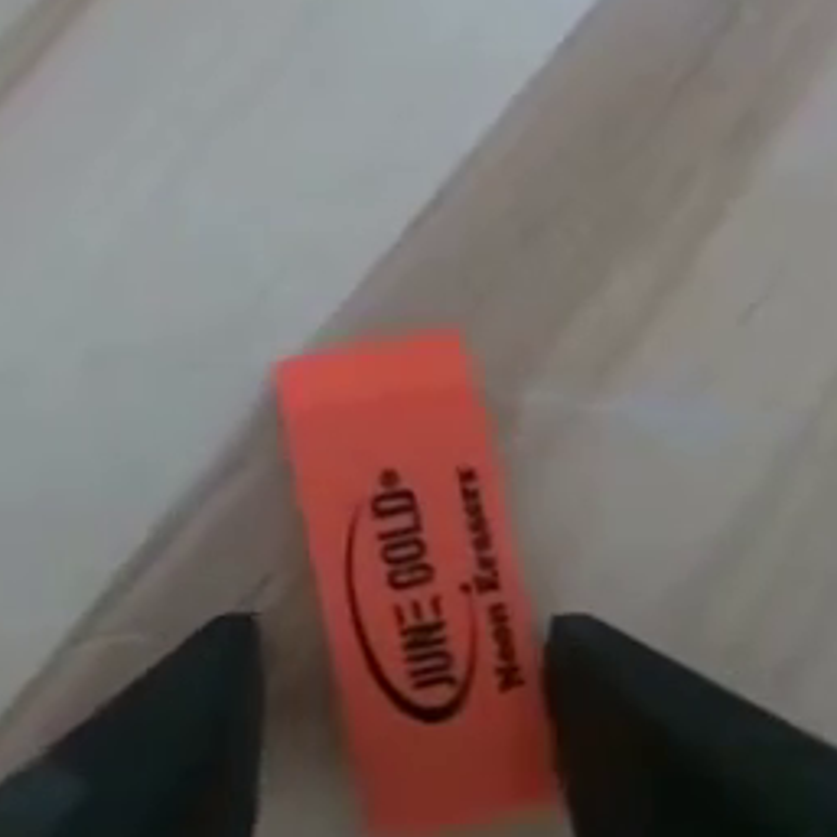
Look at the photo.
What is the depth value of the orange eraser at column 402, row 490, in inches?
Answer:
Close to 4.0in.
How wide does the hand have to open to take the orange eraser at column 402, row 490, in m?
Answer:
It's about 0.019m across.
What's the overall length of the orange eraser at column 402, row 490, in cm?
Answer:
Roughly 4.7cm at its longest.
